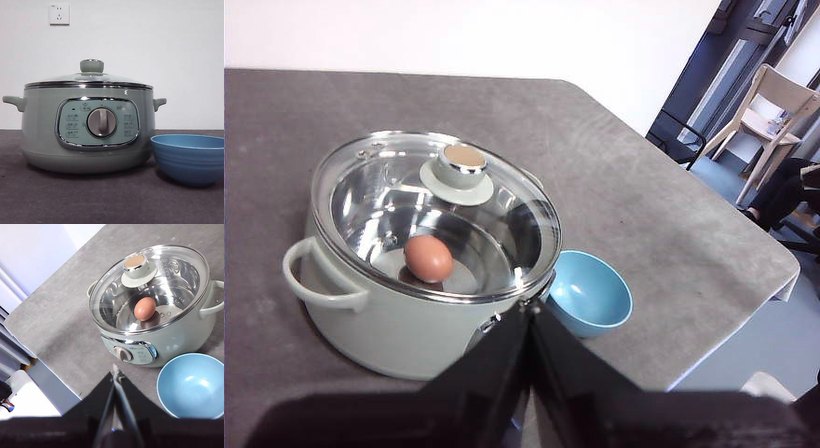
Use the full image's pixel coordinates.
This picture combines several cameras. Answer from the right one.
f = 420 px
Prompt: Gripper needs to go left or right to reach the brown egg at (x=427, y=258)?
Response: left

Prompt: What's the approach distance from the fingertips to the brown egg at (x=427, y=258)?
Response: roughly 11 inches

